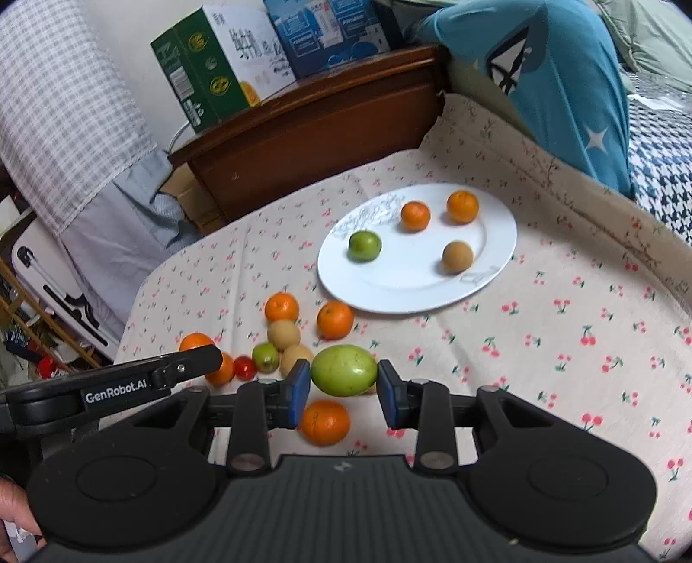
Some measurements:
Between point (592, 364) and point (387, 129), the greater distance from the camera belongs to point (387, 129).
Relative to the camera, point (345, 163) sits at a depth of 50.6 cm.
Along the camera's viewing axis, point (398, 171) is 44.8 cm out.
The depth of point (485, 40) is 23.6 cm.
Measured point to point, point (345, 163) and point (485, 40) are 31.0 cm apart.
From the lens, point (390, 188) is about 42.2 cm away.
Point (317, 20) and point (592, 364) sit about 73.4 cm from each other.
